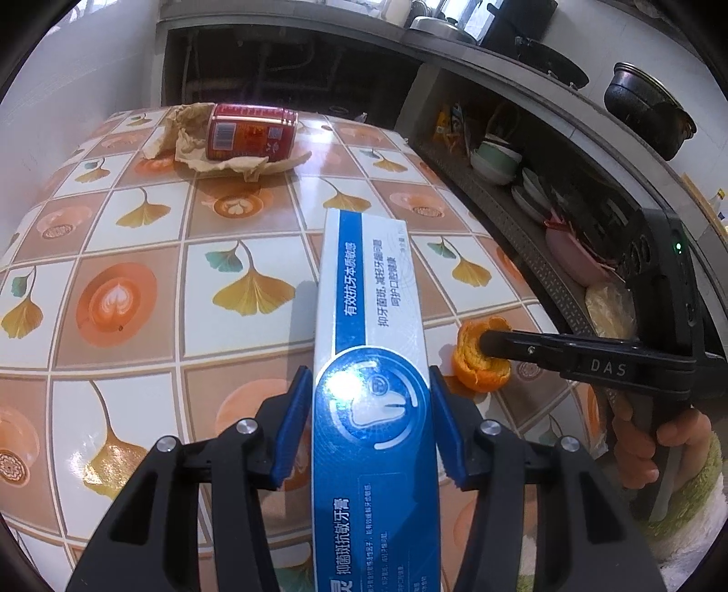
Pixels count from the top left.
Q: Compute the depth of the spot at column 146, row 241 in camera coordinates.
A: 163mm.
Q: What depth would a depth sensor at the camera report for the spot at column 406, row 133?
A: 946mm.
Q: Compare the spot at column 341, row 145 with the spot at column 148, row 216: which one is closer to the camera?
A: The spot at column 148, row 216.
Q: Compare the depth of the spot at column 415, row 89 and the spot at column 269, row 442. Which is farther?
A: The spot at column 415, row 89.
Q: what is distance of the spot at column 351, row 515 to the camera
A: 71mm.
